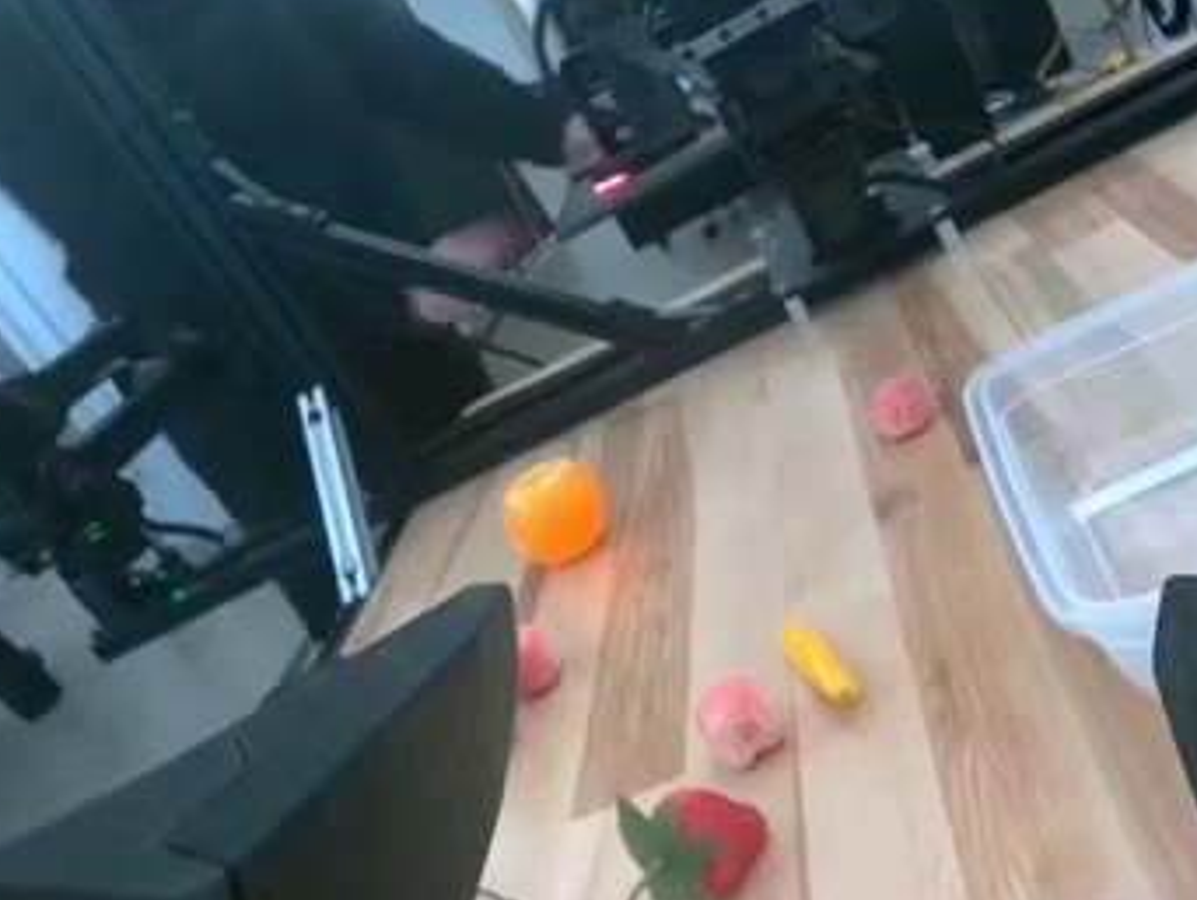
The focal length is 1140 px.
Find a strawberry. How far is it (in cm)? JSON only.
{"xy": [694, 842], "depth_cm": 32.5}
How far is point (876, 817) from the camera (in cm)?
33.5
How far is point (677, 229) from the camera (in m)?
1.155
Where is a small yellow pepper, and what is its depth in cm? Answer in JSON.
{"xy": [810, 649], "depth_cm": 40.3}
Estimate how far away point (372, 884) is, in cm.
7.4
